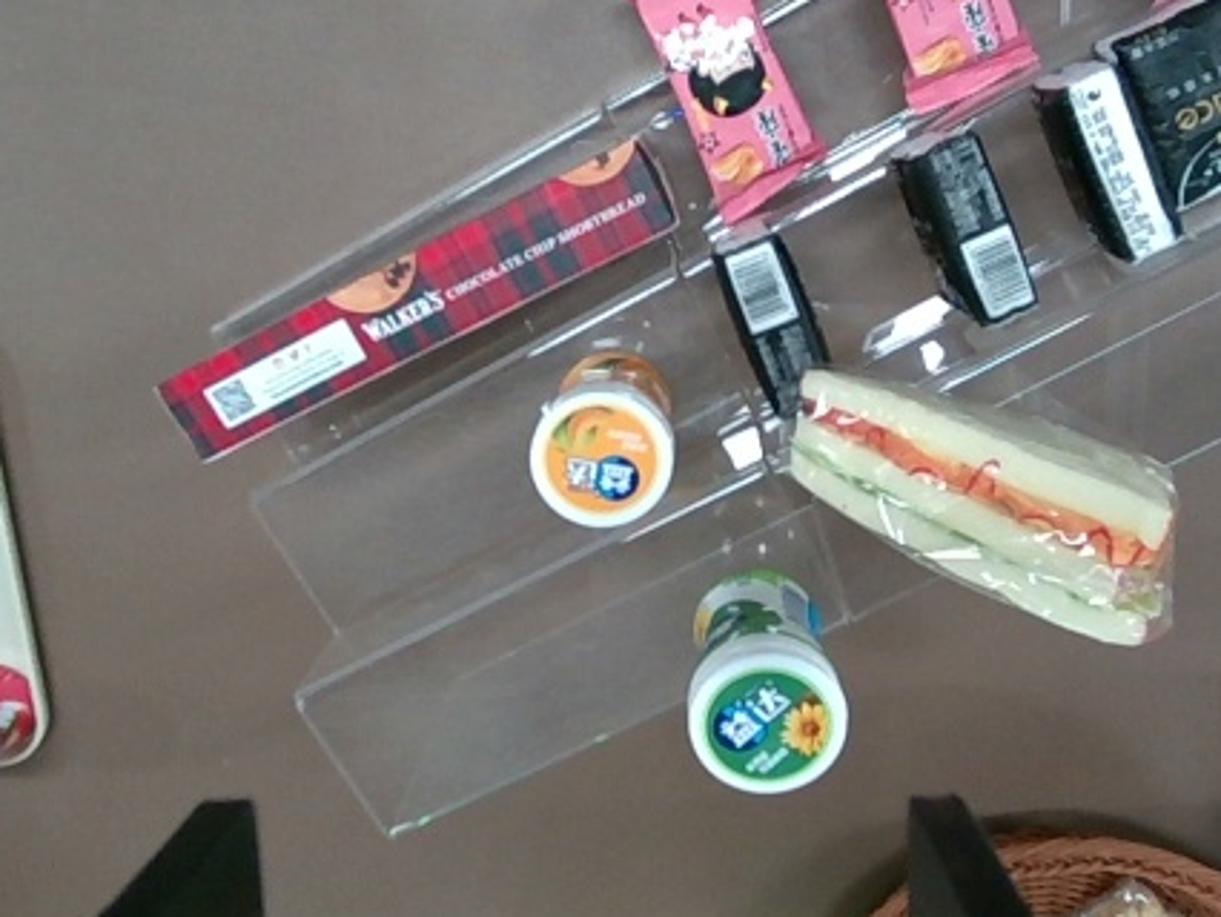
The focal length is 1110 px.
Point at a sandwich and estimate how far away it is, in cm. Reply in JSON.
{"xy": [1016, 505], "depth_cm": 36.4}
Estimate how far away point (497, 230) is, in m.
0.460
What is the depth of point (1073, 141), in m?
0.418
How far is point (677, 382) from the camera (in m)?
0.561
